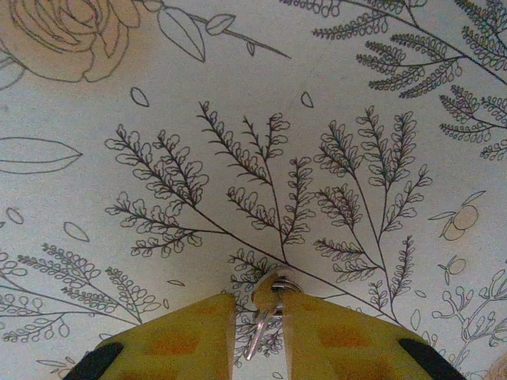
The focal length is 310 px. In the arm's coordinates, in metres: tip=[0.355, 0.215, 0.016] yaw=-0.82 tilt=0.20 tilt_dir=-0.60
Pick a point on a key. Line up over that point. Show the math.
Key: pixel (258, 331)
Where the gripper would land: (258, 303)
Offset right in the image ≈ 0.000 m
Offset up in the image ≈ -0.013 m
Image right, in the arm's axes = (cos(yaw), sin(yaw)) = (cos(-0.82), sin(-0.82)) = (0.682, -0.731)
Image up, in the arm's axes = (-sin(yaw), cos(yaw)) = (0.731, 0.682)
Move = offset right × image right + offset up × image up = 0.000 × (0.682, -0.731) + (-0.013) × (0.731, 0.682) = (-0.010, -0.009) m
New position = tip + move = (0.355, 0.215) + (-0.010, -0.009) = (0.345, 0.206) m
Distance to move = √((-0.010)² + (-0.009)²) = 0.013 m
Lined up already (within 0.02 m)? 0.013 < 0.02, so yes
